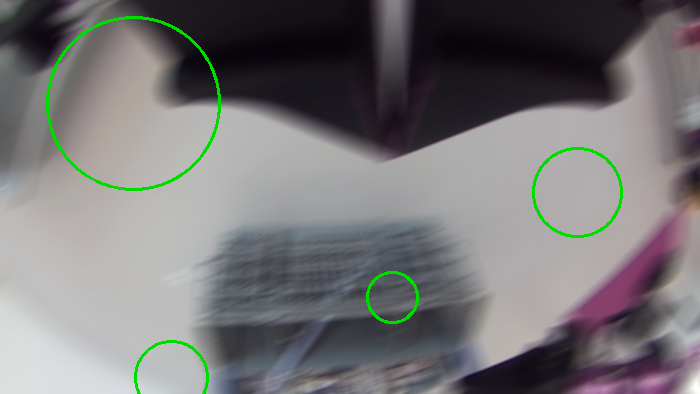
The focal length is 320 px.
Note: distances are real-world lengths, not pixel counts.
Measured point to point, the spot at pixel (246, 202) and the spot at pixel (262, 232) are 33 mm apart.
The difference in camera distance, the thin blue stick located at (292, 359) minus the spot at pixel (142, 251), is -45 mm.
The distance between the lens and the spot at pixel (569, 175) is 329 mm.
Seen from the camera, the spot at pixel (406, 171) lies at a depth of 302 mm.
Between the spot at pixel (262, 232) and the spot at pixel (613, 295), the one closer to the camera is the spot at pixel (262, 232).
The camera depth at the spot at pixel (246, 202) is 295 mm.
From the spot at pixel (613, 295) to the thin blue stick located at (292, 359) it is 666 mm.
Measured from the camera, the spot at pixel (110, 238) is 286 mm away.
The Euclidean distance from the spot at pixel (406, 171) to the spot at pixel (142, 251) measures 293 mm.
